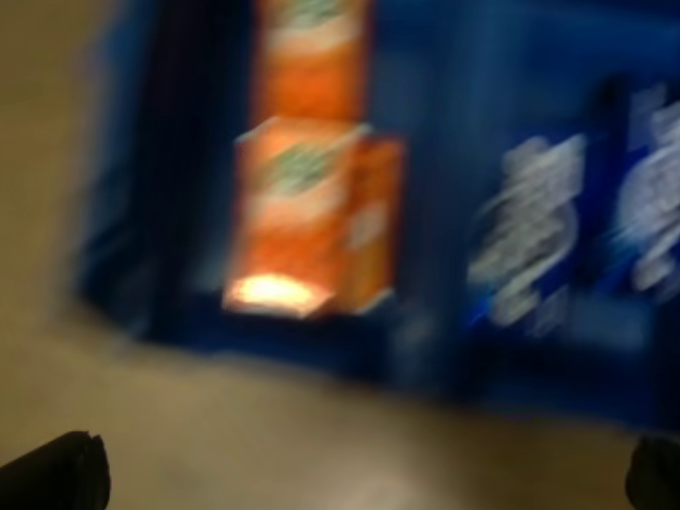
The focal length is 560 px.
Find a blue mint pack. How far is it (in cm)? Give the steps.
Location: (526, 216)
Edge pixels: (513, 336), (538, 134)
Apparent size = √((538 − 513)² + (336 − 134)²) = 204 px
Actual size ≈ 7.5 cm
Distance = focal length × actual size / apparent size = 560 × 7.5 / 204 = 20.6 cm
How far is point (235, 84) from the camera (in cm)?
20.7
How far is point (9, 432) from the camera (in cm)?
22.2
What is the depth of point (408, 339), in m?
0.180
